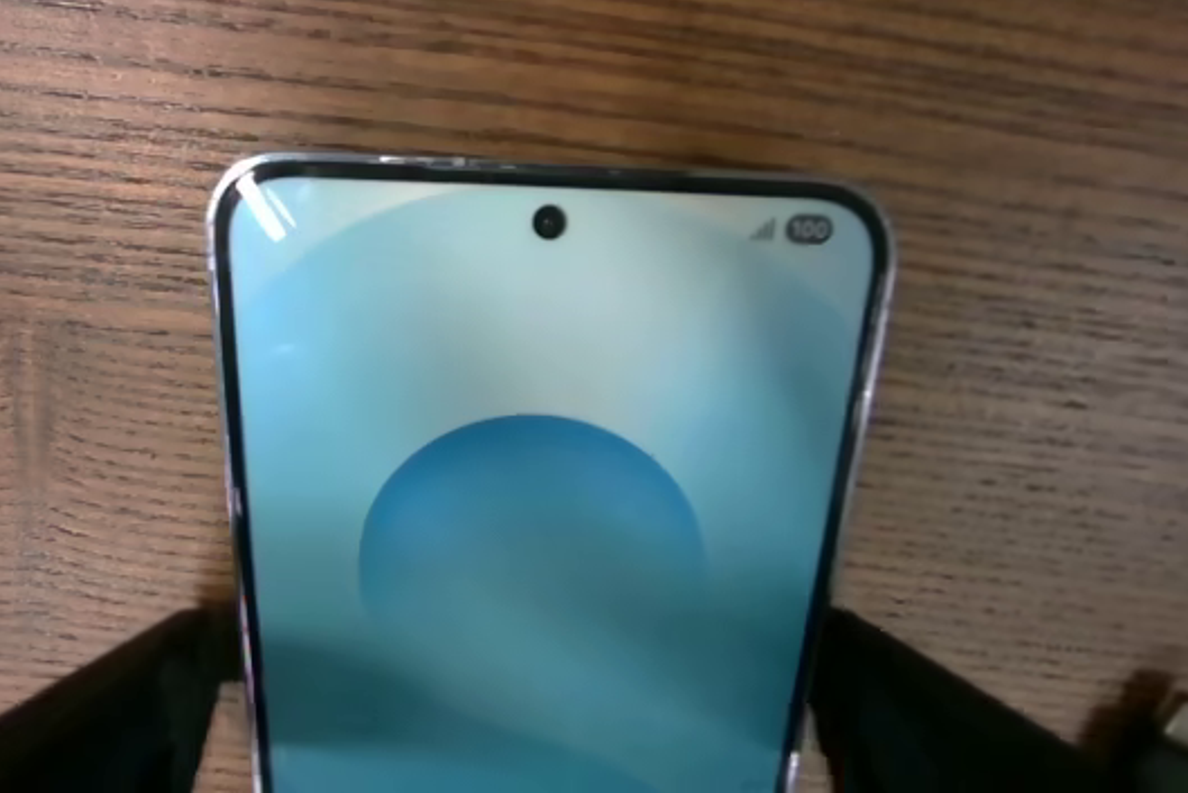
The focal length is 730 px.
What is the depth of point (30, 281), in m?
0.08
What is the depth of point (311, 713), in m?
0.09
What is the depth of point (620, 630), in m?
0.09
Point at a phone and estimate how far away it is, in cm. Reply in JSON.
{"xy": [549, 356], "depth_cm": 7.5}
